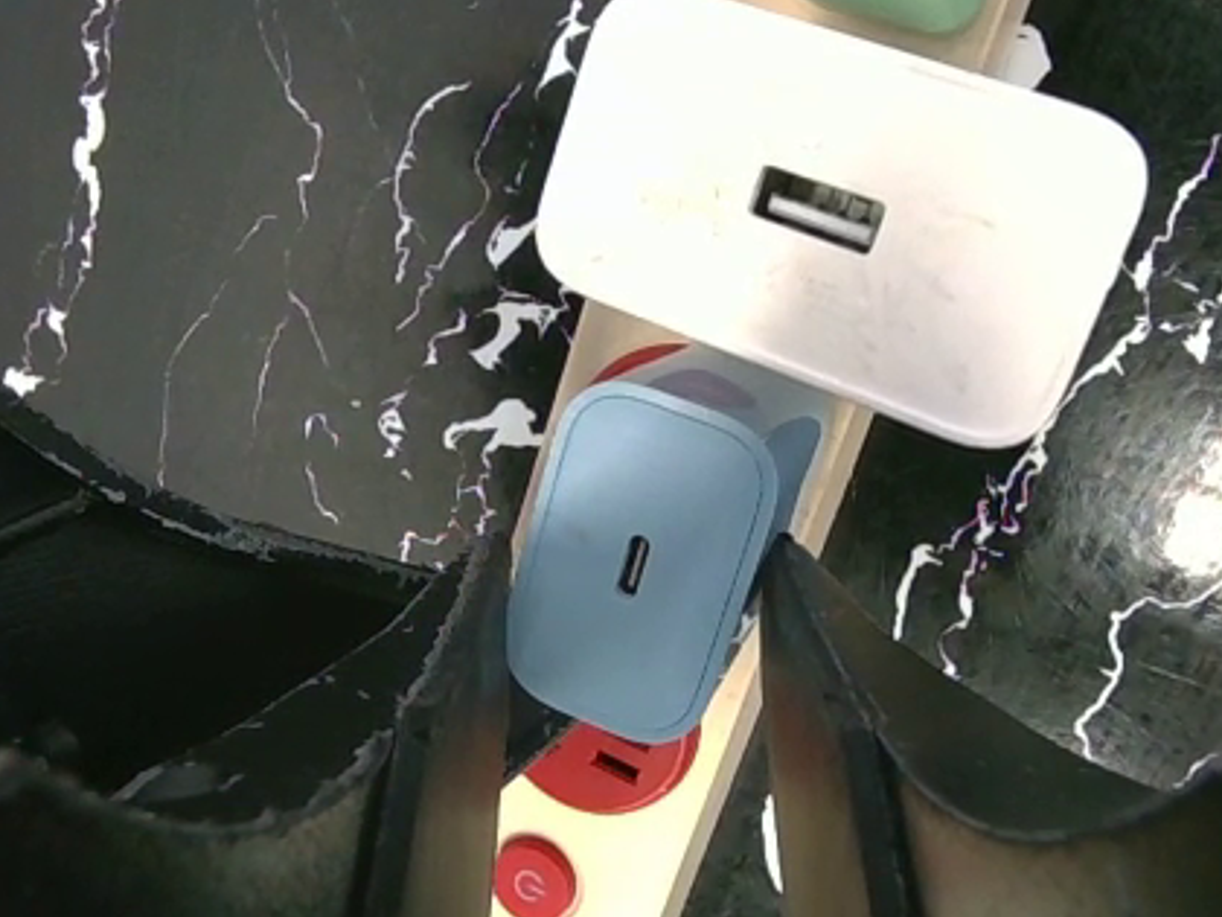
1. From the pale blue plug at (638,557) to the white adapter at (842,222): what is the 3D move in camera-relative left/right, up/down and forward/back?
Right 0.8 in, then up 1.4 in, then back 1.0 in.
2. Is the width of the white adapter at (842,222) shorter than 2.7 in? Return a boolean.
True
